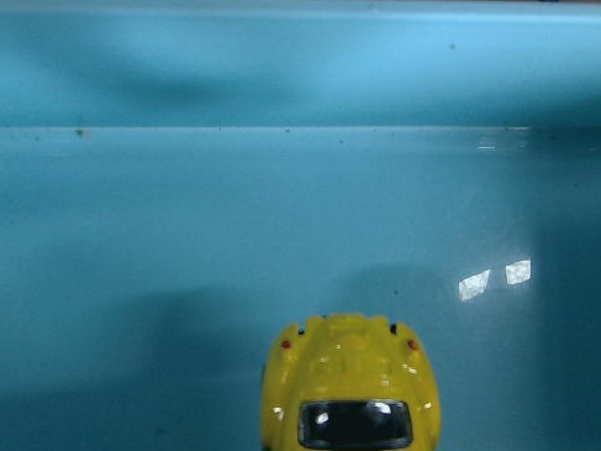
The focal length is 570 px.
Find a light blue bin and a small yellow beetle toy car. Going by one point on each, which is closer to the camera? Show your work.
Light blue bin: pixel (151, 181), depth ≈ 22.5 cm
Small yellow beetle toy car: pixel (351, 403), depth ≈ 13.5 cm
Depths: 13.5 < 22.5
Closer: small yellow beetle toy car
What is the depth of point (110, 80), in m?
0.175
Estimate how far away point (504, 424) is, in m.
0.226
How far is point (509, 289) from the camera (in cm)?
23.3
